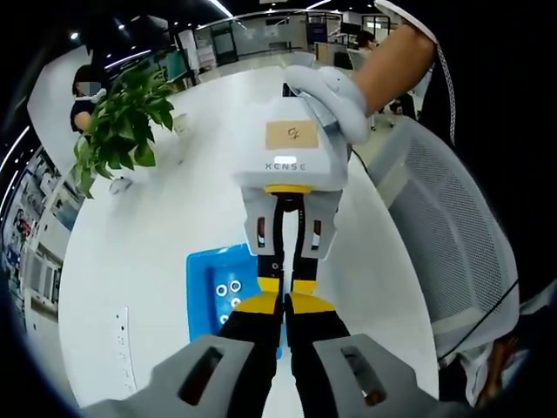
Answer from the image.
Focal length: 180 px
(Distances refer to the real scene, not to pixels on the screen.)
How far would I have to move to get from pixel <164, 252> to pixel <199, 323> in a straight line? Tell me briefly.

I'd say 183 millimeters.

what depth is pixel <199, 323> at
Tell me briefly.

Around 215 millimeters.

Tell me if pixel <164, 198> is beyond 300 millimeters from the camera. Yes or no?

yes

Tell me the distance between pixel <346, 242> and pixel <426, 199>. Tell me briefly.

About 188 millimeters apart.

